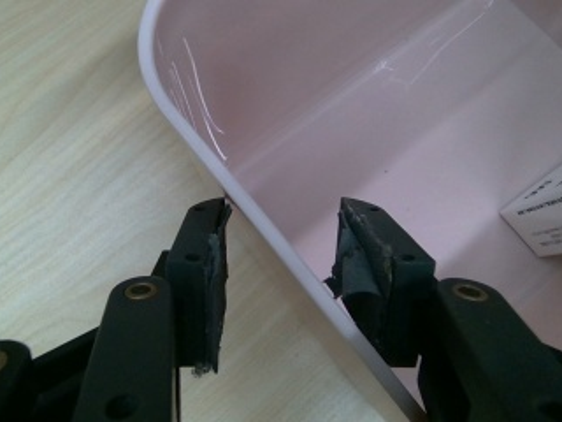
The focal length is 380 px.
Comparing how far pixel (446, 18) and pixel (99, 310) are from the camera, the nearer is pixel (99, 310).
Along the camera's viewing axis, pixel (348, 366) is 184 millimetres out.
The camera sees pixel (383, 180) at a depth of 203 millimetres.
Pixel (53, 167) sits 194 millimetres from the camera.
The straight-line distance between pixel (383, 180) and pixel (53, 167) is 175 millimetres.
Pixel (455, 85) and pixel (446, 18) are 42 millimetres apart.
